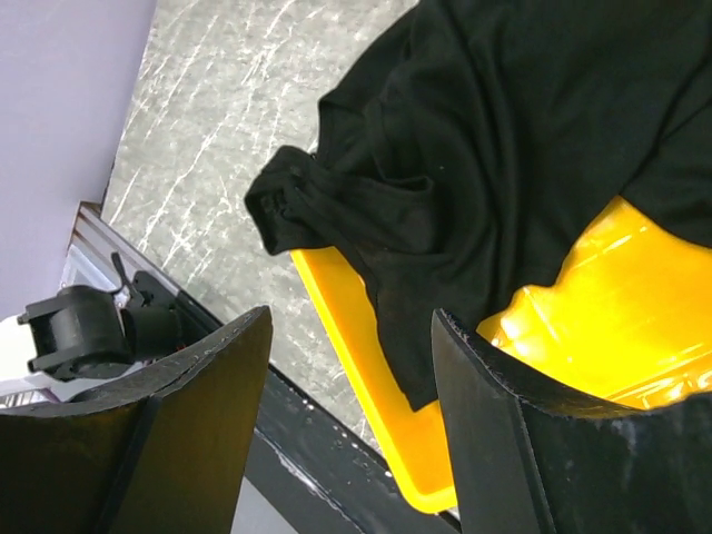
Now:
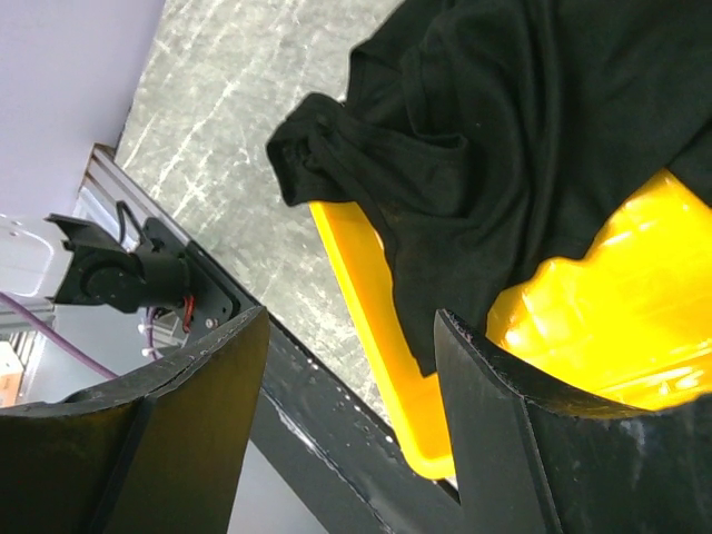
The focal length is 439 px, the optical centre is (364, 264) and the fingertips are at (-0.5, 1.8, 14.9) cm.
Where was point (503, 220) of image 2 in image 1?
[475, 253]
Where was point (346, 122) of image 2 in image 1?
[317, 173]
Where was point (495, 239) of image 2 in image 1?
[470, 272]
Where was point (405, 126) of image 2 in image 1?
[374, 172]
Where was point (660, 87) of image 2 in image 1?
[603, 123]
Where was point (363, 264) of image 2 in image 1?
[346, 304]
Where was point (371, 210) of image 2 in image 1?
[349, 253]
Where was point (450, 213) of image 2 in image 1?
[424, 250]
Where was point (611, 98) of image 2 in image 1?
[560, 136]
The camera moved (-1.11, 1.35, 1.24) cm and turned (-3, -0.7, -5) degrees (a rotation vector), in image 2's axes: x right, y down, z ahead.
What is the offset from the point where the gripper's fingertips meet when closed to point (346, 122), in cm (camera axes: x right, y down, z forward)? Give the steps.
In image 1: (317, 173)
Lens distortion: small
Corrected for the turn = (317, 173) rotated by (3, 0.7, 5) degrees = (331, 145)
Shift in y = 145 - 122 = 23 px
Pixels from centre = 145 - 264 = -119 px
Depth = (focal length * move down - pixels from centre * move ahead) / shift = (439 * 1.35 - (-119) * 1.24) / 23 = (592.65 - (-147.56)) / 23 = 740.21 / 23 = 32.2 cm
Right of the camera = (x - centre x) * depth / focal length = (346 - 364) * 32.2 / 439 = -1.3 cm
Down from the camera = (y - centre y) * depth / focal length = (122 - 264) * 32.2 / 439 = -10.4 cm
Offset = (right, down, depth) - fingertips = (-1.3, -10.4, 32.2) - (-0.5, 1.8, 14.9) = (-0.8, -12.2, 17.3) cm
Is that point where the fingertips would close? no
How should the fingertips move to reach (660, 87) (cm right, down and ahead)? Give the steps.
In image 1: (603, 123)
Lens distortion: small
Corrected for the turn = (603, 123) rotated by (3, 0.7, 5) degrees = (627, 118)
Shift in x = 627 - 660 = -33 px
Pixels from centre = 627 - 364 = 263 px
Depth = (focal length * move right - pixels from centre * move ahead) / shift = (439 * (-1.11) - 263 * 1.24) / (-33) = (-487.29 - 326.12) / (-33) = -813.41 / (-33) = 24.6 cm
Right of the camera: about 16.9 cm
Down from the camera: about -10.1 cm
Offset = (right, down, depth) - fingertips = (16.9, -10.1, 24.6) - (-0.5, 1.8, 14.9) = (17.4, -11.9, 9.7) cm
Is that point where the fingertips would close? no
